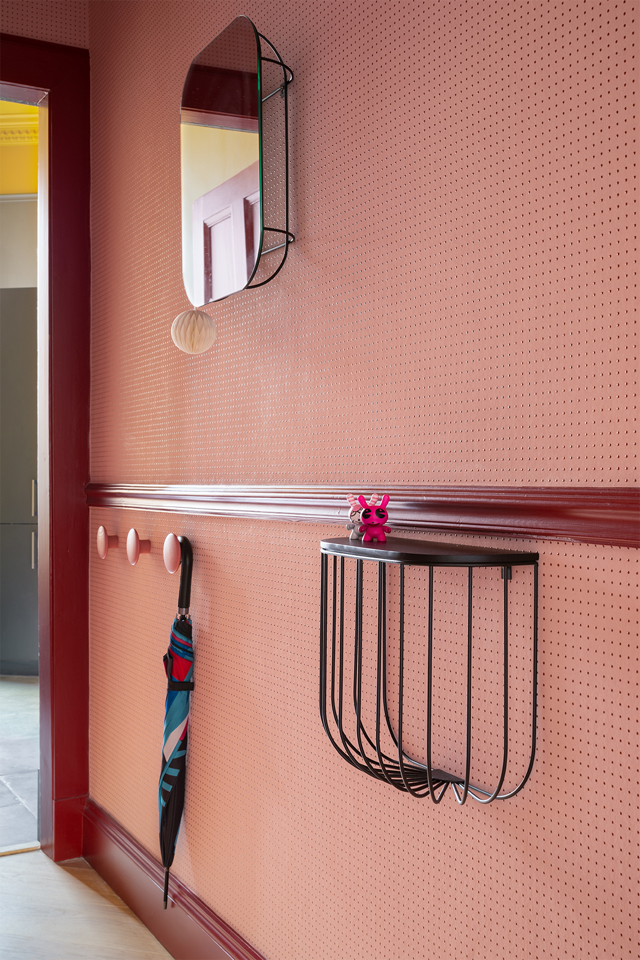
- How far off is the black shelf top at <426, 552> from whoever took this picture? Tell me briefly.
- Approximately 1.79 m.
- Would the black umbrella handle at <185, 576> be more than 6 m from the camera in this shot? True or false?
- false
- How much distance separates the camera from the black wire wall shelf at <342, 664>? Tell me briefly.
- 2.00 m.
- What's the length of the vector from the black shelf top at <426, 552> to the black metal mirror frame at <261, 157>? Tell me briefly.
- About 0.96 m.
